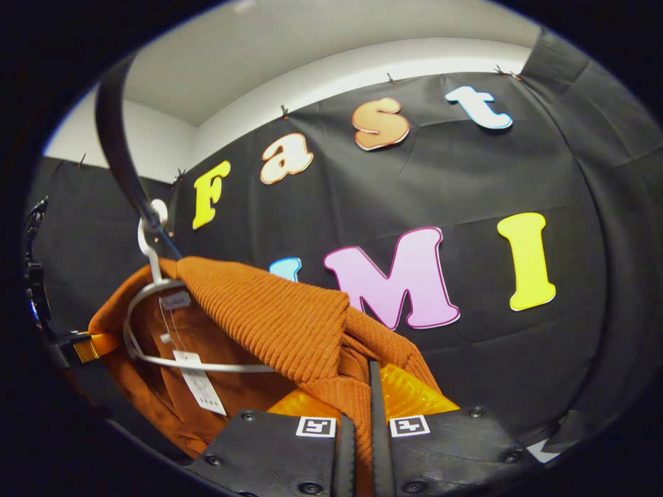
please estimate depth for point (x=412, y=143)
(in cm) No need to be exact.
It's roughly 61 centimeters from the lens.

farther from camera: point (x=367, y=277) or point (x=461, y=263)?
Point (x=367, y=277) lies farther out.

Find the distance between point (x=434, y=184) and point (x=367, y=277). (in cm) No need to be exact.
The distance is about 36 centimeters.

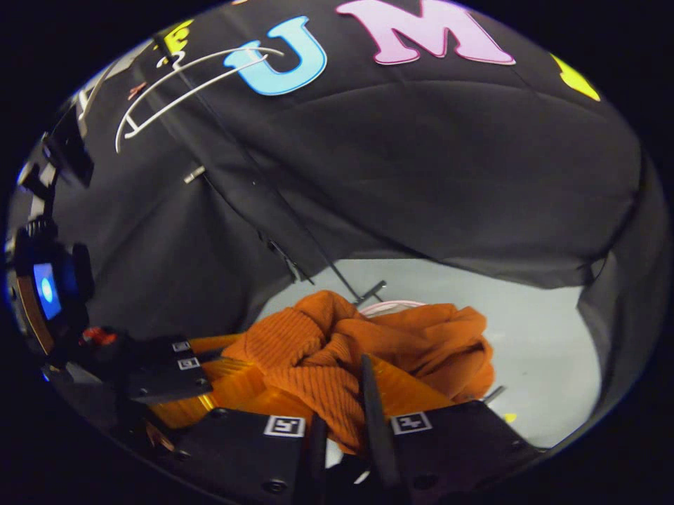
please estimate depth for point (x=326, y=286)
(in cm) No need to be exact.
It's roughly 128 centimeters from the lens.

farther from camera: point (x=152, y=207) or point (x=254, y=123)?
Point (x=152, y=207) lies farther out.

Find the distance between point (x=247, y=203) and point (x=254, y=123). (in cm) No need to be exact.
The distance is about 44 centimeters.

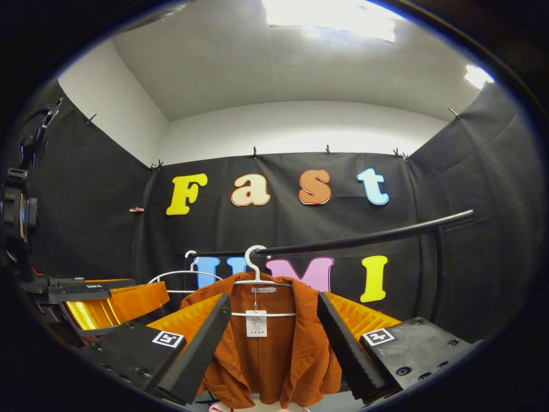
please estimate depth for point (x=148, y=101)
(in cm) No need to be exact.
It's roughly 150 centimeters from the lens.

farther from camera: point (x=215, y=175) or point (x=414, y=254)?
Point (x=215, y=175) lies farther out.

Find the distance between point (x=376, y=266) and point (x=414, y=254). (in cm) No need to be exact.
The distance is about 29 centimeters.

